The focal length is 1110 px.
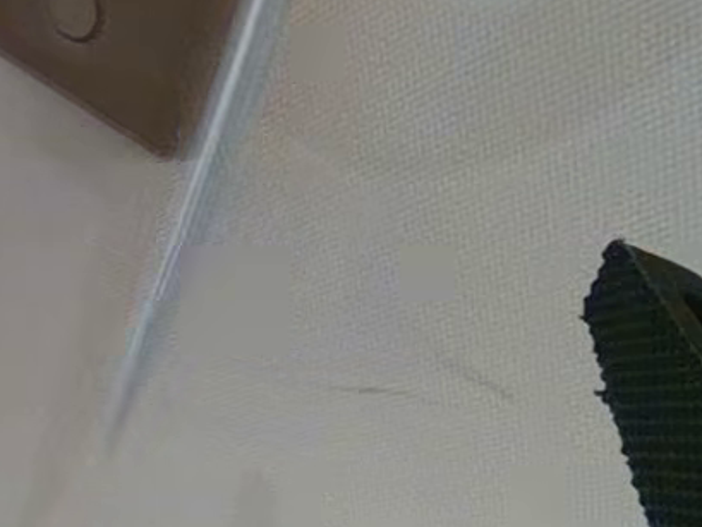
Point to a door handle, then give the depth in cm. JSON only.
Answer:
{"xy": [249, 42], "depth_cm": 23.3}

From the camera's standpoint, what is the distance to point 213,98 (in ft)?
0.774

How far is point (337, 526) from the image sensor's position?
0.910 feet

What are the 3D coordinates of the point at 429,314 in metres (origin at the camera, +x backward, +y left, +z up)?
(-0.247, -0.015, -0.011)

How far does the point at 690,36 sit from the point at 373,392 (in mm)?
101

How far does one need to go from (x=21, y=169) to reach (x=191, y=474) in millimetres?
94

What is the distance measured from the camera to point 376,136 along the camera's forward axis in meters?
0.238

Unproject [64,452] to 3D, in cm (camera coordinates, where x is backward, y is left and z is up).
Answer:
(-31.7, 8.4, -5.6)

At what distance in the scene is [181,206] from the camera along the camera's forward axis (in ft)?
0.874

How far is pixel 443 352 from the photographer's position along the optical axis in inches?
9.77

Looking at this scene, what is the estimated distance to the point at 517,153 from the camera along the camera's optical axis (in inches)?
8.88

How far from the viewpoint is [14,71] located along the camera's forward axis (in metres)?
0.270

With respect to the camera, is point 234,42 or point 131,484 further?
point 131,484

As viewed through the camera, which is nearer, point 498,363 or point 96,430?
point 498,363

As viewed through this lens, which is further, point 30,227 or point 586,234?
point 30,227

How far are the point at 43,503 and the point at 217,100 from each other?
15.9 cm

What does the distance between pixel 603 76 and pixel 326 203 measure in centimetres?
6.4

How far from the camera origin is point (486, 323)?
24.1 centimetres
